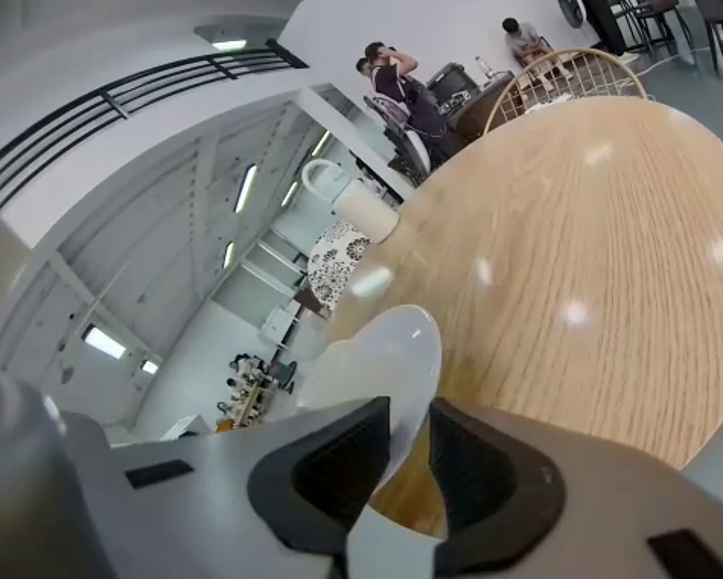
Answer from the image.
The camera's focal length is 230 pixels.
**the spot at pixel (x=308, y=217) vs the spot at pixel (x=509, y=159), which is further away
A) the spot at pixel (x=308, y=217)
B) the spot at pixel (x=509, y=159)**
A

**What's the camera's distance to the spot at pixel (x=433, y=192)?
A) 0.4 m
B) 0.2 m
C) 1.6 m
D) 0.8 m**
A

**Estimate, in the real 3D scene, the distance from the spot at pixel (x=308, y=217) to the spot at pixel (x=433, y=192).
A) 4.9 m
B) 2.6 m**
A

**Distance of the spot at pixel (x=474, y=133) from the lens?
A) 2.8 m
B) 1.3 m**
B

**Check whether the spot at pixel (x=399, y=188) lies at a greater depth than the spot at pixel (x=579, y=358).
A) No
B) Yes**
B

**Does the spot at pixel (x=245, y=235) sit beyond the 3 m mark from the camera?
A) No
B) Yes**
B

**what is distance between the spot at pixel (x=509, y=159) and the spot at pixel (x=399, y=188)
A) 3.2 m
B) 2.0 m
C) 5.0 m
D) 1.3 m**
A

**If you stretched a string from the spot at pixel (x=579, y=358) straight to the spot at pixel (x=245, y=235), how long would it be?
A) 5.7 m
B) 2.6 m
C) 1.2 m**
A

